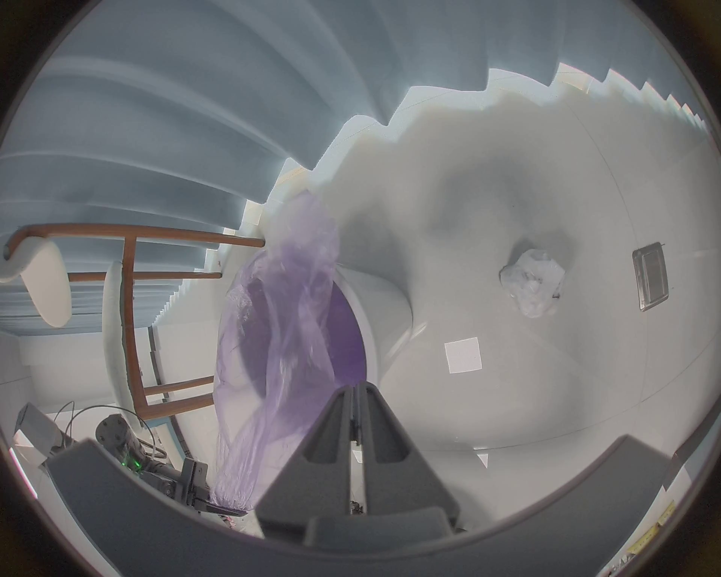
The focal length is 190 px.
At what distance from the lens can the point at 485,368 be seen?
0.979 feet

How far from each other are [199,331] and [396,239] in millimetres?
1125

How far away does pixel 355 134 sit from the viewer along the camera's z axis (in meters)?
0.414

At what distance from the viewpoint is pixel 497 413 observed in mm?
280

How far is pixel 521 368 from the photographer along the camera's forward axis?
0.266m

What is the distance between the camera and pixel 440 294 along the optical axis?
1.146ft

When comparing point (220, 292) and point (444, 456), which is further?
point (220, 292)

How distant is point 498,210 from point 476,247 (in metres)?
0.080

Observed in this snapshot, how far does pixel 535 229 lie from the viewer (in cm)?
25.8

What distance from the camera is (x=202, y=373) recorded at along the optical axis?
35.24 inches

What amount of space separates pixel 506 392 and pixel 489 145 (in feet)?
1.527

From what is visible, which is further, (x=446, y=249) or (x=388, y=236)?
(x=388, y=236)

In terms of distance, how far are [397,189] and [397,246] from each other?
4.75 inches

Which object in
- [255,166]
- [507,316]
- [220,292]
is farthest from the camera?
[220,292]

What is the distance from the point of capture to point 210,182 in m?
0.360

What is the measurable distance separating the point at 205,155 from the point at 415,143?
0.467m

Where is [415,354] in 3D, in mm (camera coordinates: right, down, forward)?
(110, 130, 368)

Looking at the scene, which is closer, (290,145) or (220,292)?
(290,145)

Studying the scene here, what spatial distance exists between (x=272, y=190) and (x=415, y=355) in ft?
2.047

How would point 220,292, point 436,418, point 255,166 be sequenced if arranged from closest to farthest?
point 436,418 < point 255,166 < point 220,292

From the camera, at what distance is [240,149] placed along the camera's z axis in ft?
1.197

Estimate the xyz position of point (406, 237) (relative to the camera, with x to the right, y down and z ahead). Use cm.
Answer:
(9.2, -10.3, 37.5)

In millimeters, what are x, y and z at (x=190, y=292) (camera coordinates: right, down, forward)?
(-1030, 20, 951)
